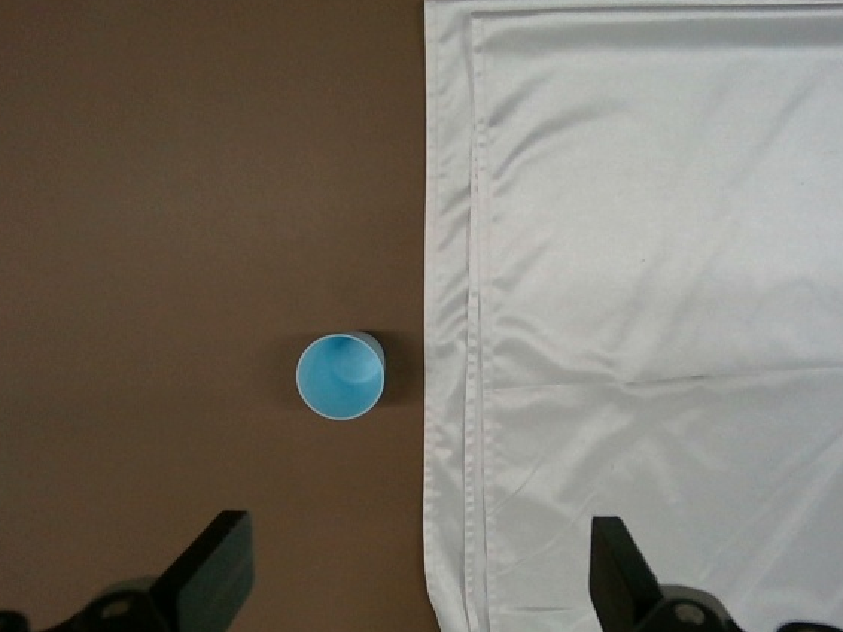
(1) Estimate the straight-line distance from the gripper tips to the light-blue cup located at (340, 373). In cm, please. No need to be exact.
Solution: The fingertips are 43 cm from the light-blue cup located at (340, 373).
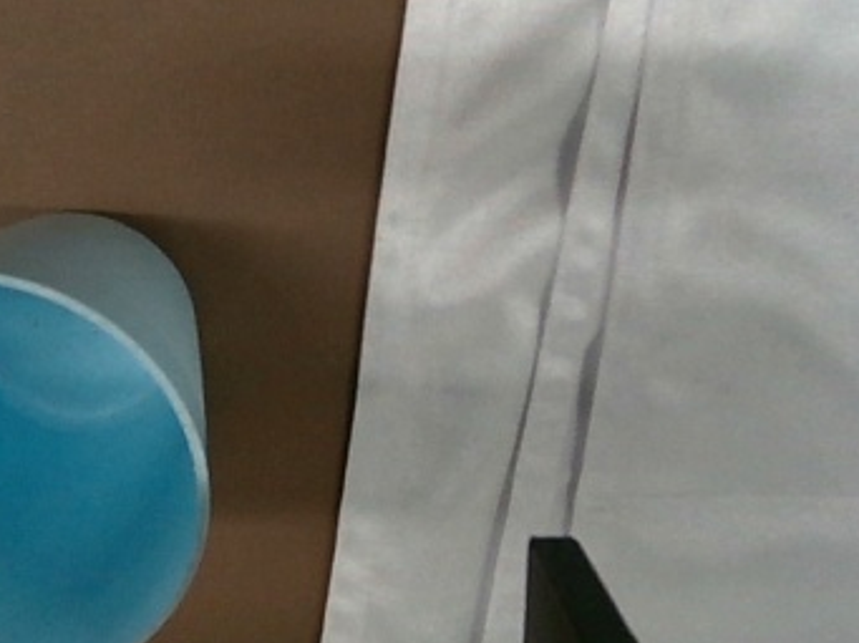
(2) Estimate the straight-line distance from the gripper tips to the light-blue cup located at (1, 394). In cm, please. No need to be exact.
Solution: The fingertips are 10 cm from the light-blue cup located at (1, 394).
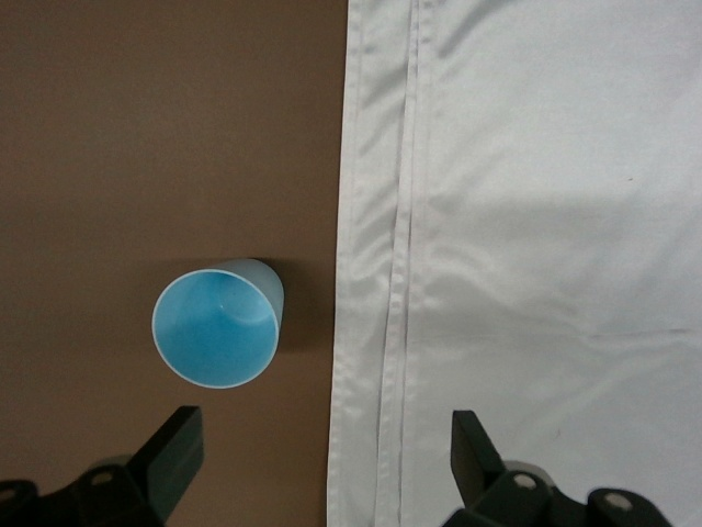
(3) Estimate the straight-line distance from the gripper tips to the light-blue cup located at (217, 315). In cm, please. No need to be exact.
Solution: The fingertips are 19 cm from the light-blue cup located at (217, 315).
